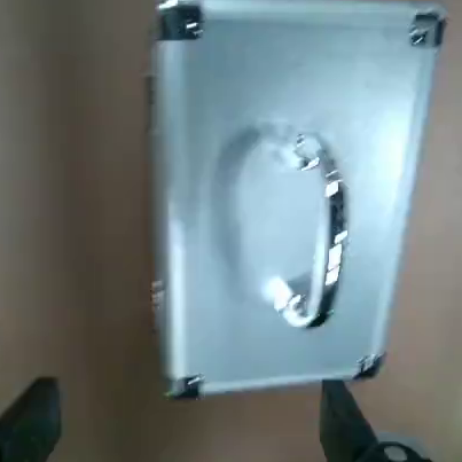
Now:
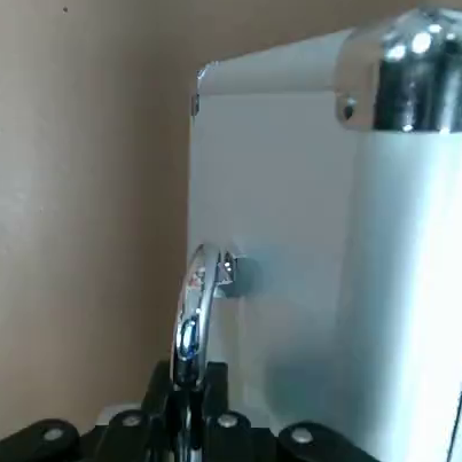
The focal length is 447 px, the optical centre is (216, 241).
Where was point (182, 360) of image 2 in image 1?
moved
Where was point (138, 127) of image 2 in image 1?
[42, 66]
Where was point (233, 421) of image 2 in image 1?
on the gripper
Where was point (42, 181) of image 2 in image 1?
out of view
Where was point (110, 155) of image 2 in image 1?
[16, 96]
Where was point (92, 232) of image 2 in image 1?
[6, 176]
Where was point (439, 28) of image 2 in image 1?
moved
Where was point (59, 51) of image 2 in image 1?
out of view
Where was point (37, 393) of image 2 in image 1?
out of view
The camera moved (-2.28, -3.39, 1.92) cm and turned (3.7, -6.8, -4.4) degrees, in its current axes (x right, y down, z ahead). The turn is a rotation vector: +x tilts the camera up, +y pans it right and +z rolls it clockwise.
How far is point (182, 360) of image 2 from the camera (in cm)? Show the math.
Same point in image 1: it moved, so can't triangulate
Estimated depth ≈ 13.2 cm
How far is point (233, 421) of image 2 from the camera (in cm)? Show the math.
Same point in image 1: it moves with the camera, so can't triangulate
Estimated depth ≈ 10.9 cm
